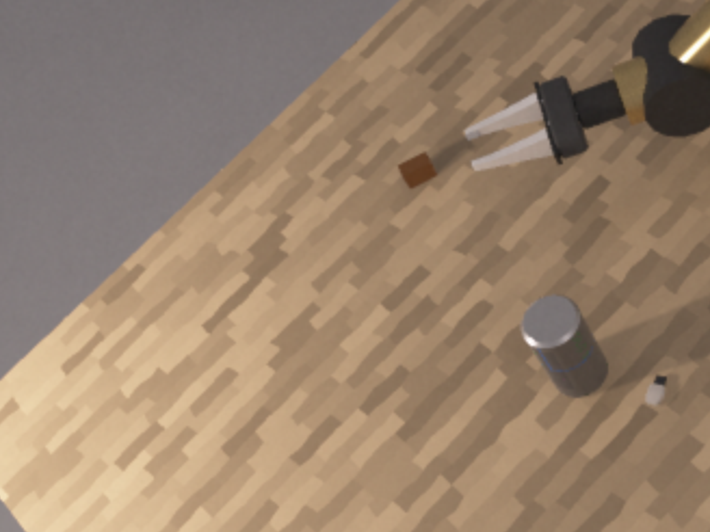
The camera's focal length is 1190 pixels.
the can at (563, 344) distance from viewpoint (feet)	4.0
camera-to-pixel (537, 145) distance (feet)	4.5
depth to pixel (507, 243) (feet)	4.8
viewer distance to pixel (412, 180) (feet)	5.2
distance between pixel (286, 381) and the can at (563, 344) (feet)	1.4
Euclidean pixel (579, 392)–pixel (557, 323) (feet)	0.4
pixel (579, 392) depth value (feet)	4.2
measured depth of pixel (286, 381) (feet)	4.9
